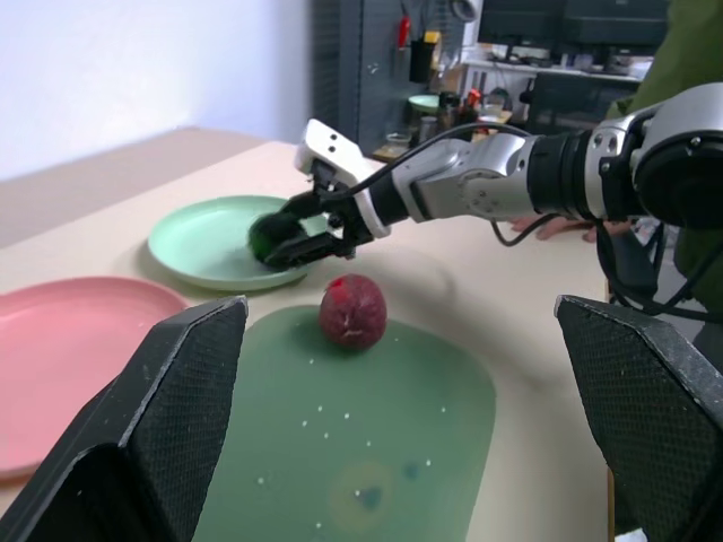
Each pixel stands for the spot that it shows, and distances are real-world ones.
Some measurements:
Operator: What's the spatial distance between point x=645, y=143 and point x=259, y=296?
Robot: about 31.9 centimeters
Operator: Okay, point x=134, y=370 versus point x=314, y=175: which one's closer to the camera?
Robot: point x=134, y=370
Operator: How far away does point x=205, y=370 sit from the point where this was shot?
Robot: about 7.8 centimeters
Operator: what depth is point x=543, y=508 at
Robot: about 25.5 centimeters
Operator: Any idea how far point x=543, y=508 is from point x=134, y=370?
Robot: about 26.4 centimeters
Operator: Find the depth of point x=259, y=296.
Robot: about 41.3 centimeters
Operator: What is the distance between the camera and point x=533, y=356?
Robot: about 36.4 centimeters
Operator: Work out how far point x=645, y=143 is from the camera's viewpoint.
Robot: about 26.5 centimeters
